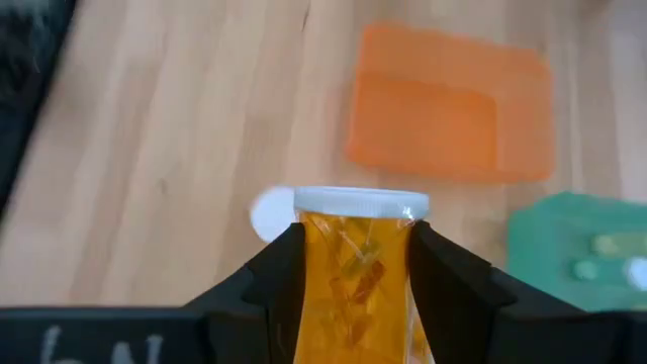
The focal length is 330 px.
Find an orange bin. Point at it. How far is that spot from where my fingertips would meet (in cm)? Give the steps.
Where the fingertips would meet: pixel (355, 237), depth: about 10.9 cm
Orange bin: pixel (452, 115), depth: about 35.3 cm
Ahead = object depth - fingertip depth = 35.3 - 10.9 = 24.4 cm
Right of the fingertips: about 12.9 cm
Down from the fingertips: about -9.0 cm
Total distance = sqrt(ahead^2 + right^2 + down^2) = sqrt(24.4^2 + 12.9^2 + (-9.0)^2) = 29.0 cm
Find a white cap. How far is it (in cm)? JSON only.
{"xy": [342, 201], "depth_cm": 8.9}
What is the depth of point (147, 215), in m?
0.282
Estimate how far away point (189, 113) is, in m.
0.314
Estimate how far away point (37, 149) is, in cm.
28.9
